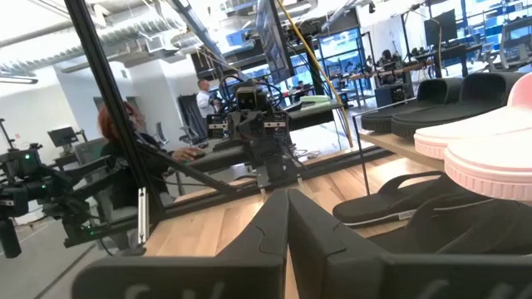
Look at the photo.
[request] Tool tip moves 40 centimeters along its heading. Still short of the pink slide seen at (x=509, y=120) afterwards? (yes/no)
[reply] no
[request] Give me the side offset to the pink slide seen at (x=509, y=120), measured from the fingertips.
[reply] right: 24 centimeters
